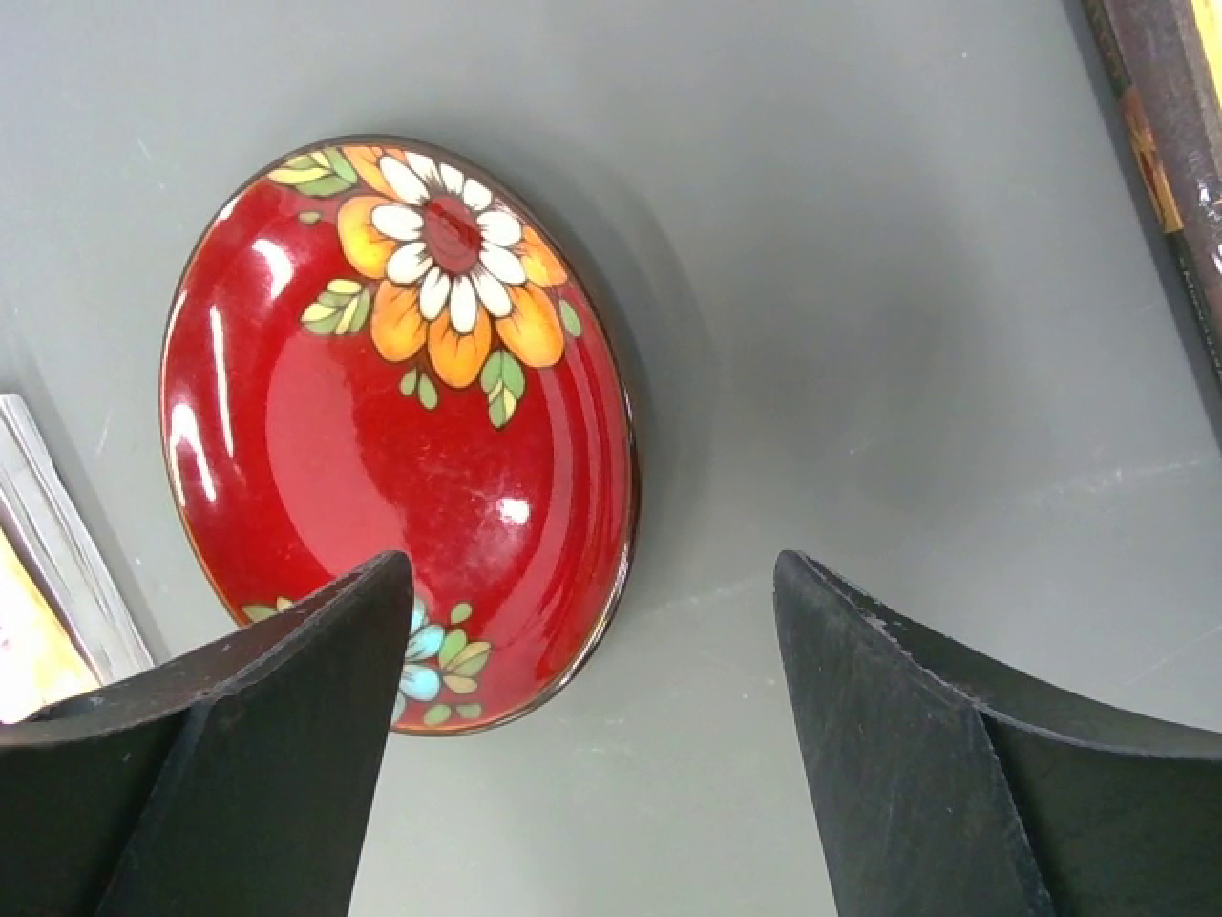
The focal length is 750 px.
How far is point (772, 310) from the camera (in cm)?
16.6
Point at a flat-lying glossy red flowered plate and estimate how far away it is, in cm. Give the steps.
Position in the image: (382, 440)
Edges: (301, 151), (492, 724)
Size in pixels = √((492 - 301)² + (724 - 151)²) = 604 px
Actual size ≈ 15.7 cm
Distance from the camera = focal length × actual size / size in pixels = 750 × 15.7 / 604 = 19.5 cm
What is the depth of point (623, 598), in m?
0.20
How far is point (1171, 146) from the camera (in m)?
0.12
